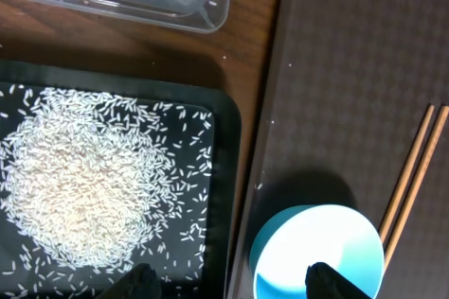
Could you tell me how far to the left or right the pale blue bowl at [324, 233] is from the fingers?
right: 9.0 cm

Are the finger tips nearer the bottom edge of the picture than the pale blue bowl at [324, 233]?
yes

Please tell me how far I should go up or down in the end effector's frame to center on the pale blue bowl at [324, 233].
down: 10.7 cm

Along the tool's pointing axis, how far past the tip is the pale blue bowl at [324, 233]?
16.2 cm

